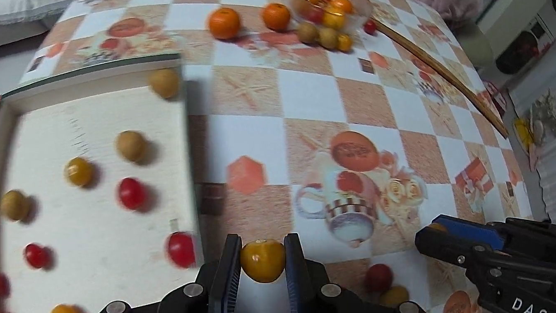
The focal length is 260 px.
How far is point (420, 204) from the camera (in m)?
0.22
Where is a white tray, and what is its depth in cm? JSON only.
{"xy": [94, 224], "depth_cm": 15.7}
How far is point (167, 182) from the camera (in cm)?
18.3
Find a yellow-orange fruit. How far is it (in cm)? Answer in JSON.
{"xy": [262, 260], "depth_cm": 10.7}
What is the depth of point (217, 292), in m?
0.08
